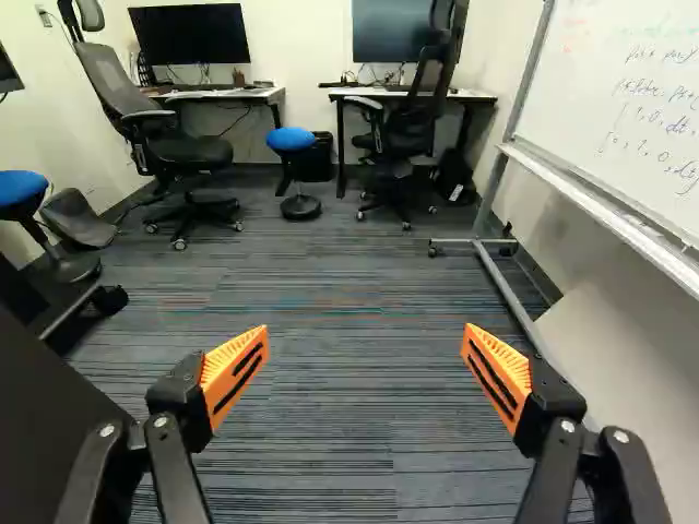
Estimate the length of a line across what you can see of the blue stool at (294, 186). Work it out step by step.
Physical span ~ 60.6 cm
Edge pixels: (289, 127), (298, 219)
Span in pixels = sqrt((298 - 289)**2 + (219 - 127)**2) = 92 px
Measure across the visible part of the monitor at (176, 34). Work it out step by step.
Physical span ~ 80.8 cm
Edge pixels: (136, 35), (244, 33)
Span in pixels = sqrt((244 - 136)**2 + (35 - 33)**2) = 108 px
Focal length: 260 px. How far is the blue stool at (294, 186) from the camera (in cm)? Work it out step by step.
Depth = focal length * physical span / span in pixels = 260 * 60.6 / 92 = 171.3 cm
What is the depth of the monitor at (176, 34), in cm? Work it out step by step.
Depth = focal length * physical span / span in pixels = 260 * 80.8 / 108 = 194.5 cm
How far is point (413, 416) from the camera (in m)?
0.949
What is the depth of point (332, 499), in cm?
77.2
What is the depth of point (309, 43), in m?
2.091
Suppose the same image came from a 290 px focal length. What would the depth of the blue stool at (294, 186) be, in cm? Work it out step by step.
Depth = focal length * physical span / span in pixels = 290 * 60.6 / 92 = 191.0 cm
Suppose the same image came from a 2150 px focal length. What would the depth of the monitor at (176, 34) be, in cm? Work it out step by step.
Depth = focal length * physical span / span in pixels = 2150 * 80.8 / 108 = 1608.5 cm
